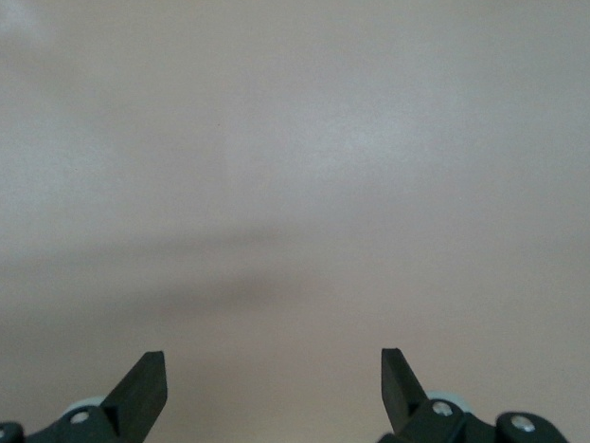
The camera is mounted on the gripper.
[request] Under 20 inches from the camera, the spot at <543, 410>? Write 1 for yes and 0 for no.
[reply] 0
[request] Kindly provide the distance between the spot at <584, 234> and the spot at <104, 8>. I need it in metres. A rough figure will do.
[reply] 0.88 metres
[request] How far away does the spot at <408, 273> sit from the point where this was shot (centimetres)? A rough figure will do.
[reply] 63 centimetres
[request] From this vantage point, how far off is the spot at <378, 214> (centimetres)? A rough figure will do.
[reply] 62 centimetres
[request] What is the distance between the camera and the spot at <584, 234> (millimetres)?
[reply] 621 millimetres
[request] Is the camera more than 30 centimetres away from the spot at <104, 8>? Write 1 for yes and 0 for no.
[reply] 1
